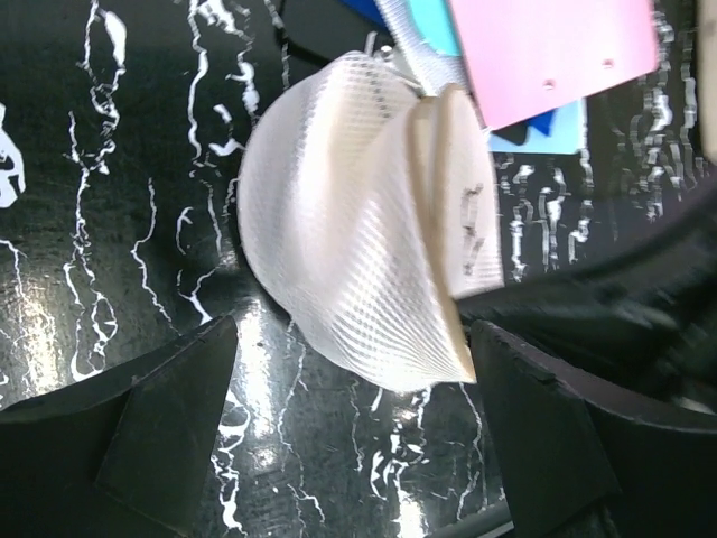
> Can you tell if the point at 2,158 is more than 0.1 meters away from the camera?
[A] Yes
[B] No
A
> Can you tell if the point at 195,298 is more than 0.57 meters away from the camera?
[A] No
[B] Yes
A
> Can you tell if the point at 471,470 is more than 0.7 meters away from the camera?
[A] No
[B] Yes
A
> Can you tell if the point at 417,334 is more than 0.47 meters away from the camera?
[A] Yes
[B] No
B
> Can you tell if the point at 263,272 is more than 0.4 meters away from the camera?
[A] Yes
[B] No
B
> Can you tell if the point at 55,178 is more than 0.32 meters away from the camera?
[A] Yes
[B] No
B
